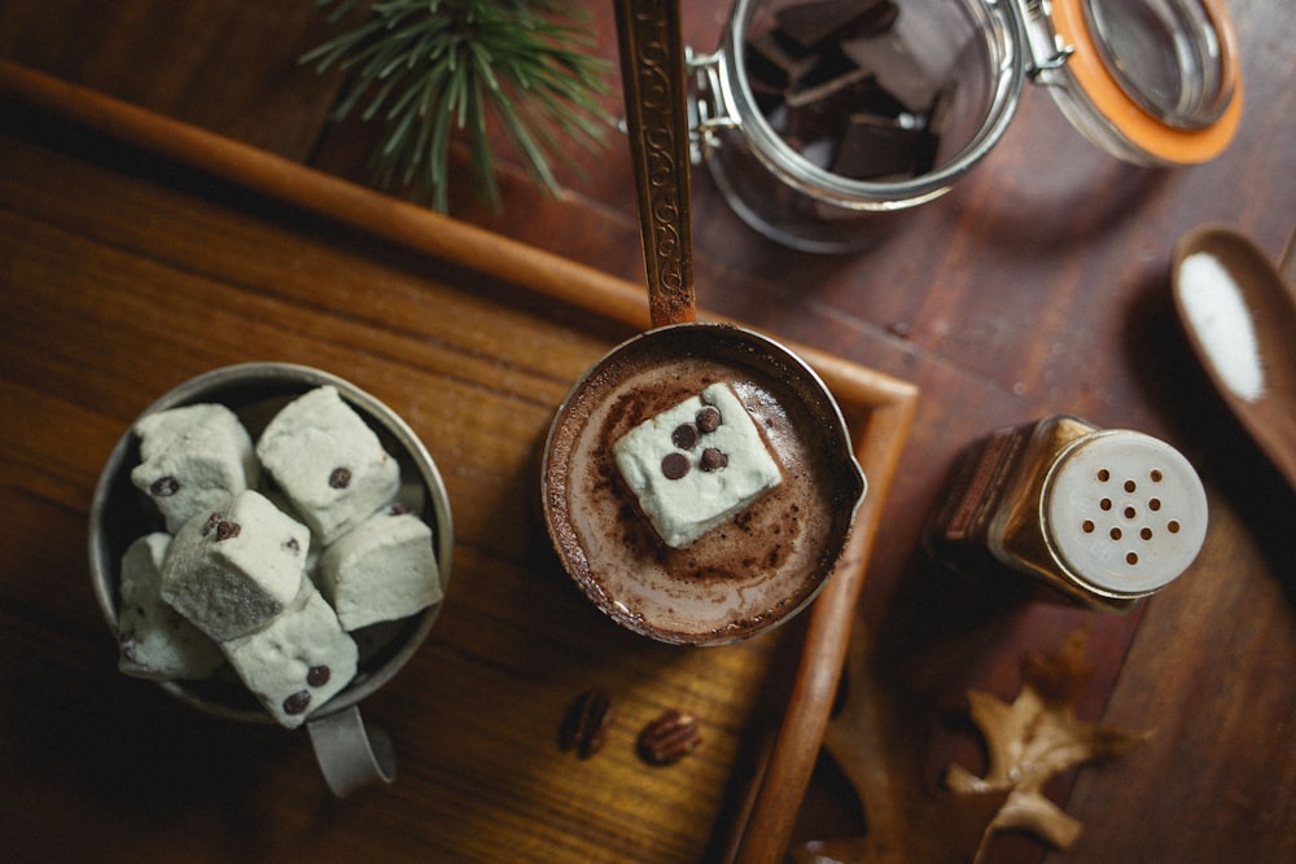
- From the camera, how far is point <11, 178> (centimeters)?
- approx. 32.4 cm
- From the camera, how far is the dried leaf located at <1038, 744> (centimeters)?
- approx. 34.3 cm
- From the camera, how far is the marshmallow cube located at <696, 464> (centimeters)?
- approx. 26.6 cm
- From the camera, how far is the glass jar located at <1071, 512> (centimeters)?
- approx. 28.6 cm
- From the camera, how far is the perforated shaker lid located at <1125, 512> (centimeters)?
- approx. 29.0 cm
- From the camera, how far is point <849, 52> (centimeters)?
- approx. 33.7 cm
